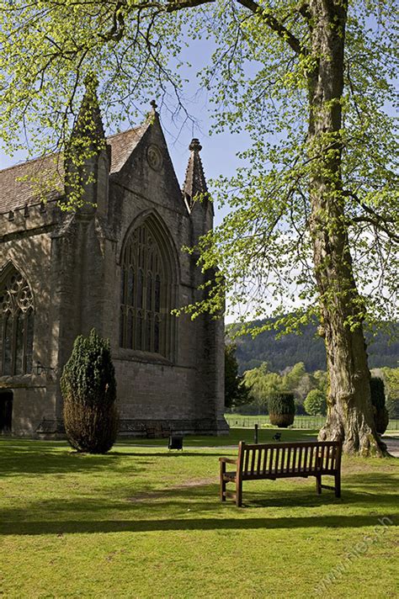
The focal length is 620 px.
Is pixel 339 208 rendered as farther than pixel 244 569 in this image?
Yes

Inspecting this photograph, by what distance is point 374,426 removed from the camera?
12922 millimetres

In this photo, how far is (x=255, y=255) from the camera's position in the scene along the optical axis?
13789mm

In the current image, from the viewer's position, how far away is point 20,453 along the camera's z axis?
54.8 ft

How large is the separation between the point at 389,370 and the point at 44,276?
182ft

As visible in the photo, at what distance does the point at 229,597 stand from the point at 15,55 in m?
13.7

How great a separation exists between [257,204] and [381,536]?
7.80 m

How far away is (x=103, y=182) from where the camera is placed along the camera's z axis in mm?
26641

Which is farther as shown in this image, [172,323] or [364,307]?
[172,323]

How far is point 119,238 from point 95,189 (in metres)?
2.59

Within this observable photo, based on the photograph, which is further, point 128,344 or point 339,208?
point 128,344

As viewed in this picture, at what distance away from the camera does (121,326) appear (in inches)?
1113

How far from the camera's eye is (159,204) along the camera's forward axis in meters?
30.7

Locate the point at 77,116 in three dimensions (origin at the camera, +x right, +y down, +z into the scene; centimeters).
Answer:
(-337, -507, 1722)

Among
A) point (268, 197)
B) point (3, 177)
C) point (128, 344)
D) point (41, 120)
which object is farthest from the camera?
point (3, 177)

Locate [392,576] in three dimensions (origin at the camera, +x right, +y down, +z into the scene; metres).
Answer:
(1.60, 2.29, 5.13)

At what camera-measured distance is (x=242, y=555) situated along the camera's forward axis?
18.8ft

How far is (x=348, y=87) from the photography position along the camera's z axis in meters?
17.2

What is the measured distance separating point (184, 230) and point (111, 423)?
57.4 feet

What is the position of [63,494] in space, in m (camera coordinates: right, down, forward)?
(-2.08, 2.99, 9.52)

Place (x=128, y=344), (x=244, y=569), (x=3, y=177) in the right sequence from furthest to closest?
(x=3, y=177)
(x=128, y=344)
(x=244, y=569)

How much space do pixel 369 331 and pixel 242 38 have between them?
8.03 meters

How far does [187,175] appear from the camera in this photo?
3462 centimetres
